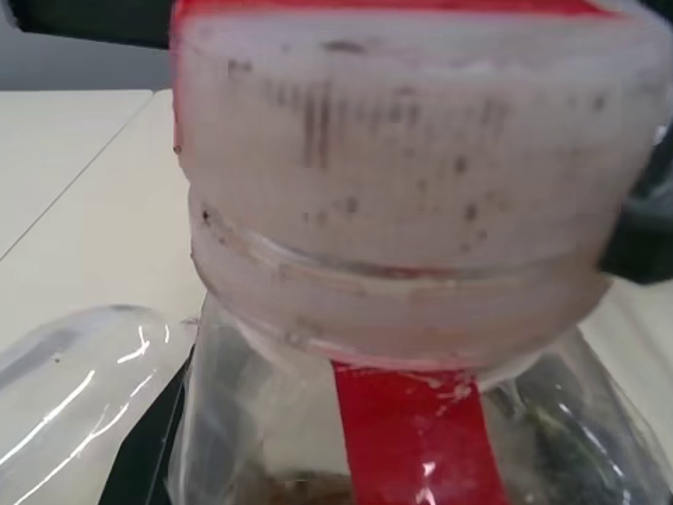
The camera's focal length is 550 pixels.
Query: Depth estimate for the spot at [316, 154], please. Answer in cm.
Result: About 5.7 cm
Query: Depth estimate for the spot at [435, 390], please. Answer in cm.
Result: About 5.8 cm
Query: Depth estimate for the spot at [121, 500], please. Answer in cm.
Result: About 6.0 cm
Query: Depth estimate for the spot at [336, 367], please. Answer in cm.
Result: About 6.0 cm
